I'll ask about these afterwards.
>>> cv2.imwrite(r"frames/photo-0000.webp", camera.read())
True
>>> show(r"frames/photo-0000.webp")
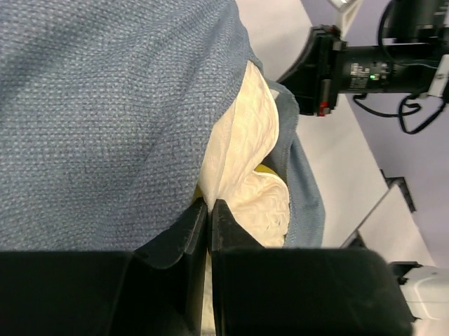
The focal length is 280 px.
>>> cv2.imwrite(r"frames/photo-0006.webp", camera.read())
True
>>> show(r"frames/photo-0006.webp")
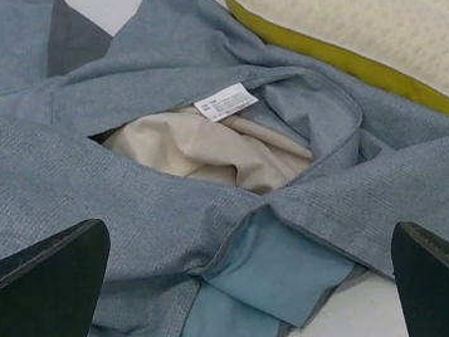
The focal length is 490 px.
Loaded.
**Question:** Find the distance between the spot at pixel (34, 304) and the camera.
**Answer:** 10.7 cm

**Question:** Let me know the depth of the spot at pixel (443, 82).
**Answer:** 41.0 cm

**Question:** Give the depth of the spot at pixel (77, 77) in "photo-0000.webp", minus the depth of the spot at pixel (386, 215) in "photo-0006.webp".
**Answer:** -18.0 cm

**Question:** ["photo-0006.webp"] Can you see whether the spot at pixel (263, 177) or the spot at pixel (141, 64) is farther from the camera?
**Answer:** the spot at pixel (141, 64)

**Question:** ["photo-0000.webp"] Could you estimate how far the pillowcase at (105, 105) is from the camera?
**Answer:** 19.0 cm

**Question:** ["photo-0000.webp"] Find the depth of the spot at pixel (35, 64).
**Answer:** 18.6 cm

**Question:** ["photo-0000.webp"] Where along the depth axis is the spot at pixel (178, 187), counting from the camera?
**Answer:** 14.4 cm

